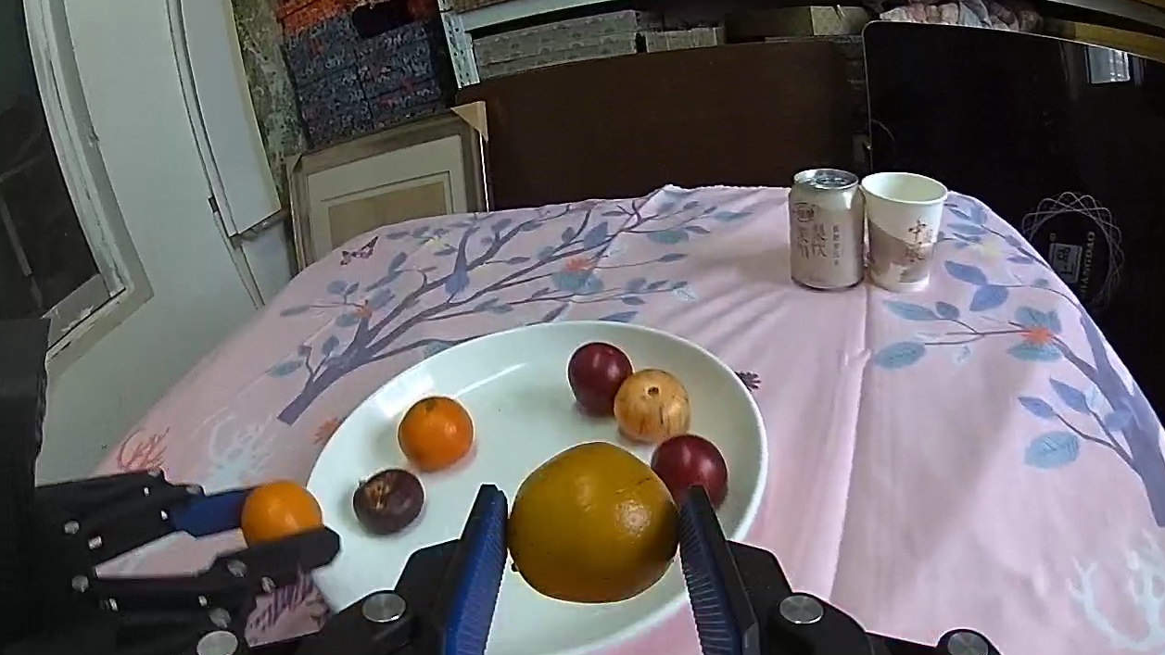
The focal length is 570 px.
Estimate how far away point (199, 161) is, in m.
1.205
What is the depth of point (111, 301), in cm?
105.6
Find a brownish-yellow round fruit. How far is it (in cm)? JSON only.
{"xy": [593, 522], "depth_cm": 11.4}
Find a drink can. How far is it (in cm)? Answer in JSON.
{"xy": [825, 208], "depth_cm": 41.2}
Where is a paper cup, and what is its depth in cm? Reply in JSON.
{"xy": [903, 204], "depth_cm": 37.4}
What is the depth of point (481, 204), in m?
1.292
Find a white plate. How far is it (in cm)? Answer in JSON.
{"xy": [506, 380], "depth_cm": 39.6}
